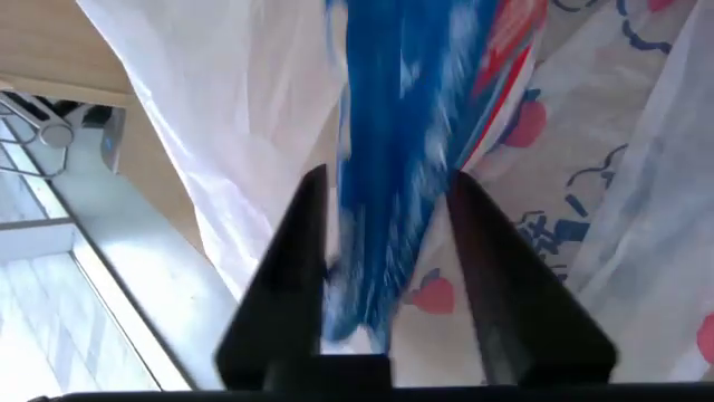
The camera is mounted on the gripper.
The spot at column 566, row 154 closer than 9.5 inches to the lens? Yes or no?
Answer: Yes
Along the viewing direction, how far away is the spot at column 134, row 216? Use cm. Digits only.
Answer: 180.8
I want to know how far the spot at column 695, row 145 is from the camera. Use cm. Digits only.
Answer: 11.0
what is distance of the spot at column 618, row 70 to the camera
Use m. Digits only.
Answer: 0.147
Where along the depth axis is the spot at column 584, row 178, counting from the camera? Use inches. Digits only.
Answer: 6.1
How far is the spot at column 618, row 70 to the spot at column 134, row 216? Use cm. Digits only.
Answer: 205.8
